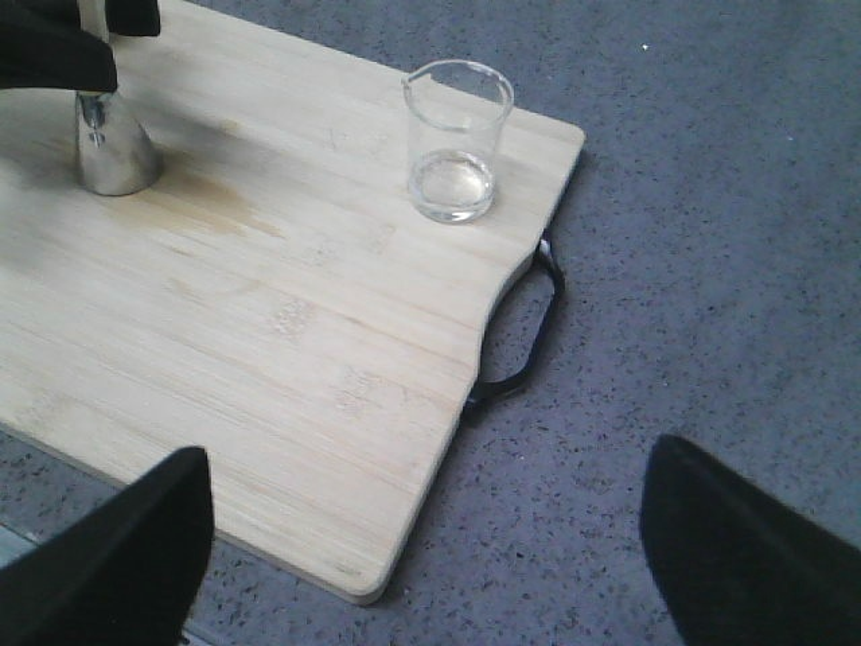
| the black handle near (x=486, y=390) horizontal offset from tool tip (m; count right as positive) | 0.023 |
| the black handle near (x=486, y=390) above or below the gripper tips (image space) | above |
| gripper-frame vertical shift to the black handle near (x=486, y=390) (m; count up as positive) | -0.059 |
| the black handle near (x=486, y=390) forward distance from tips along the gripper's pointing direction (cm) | 14.8 |
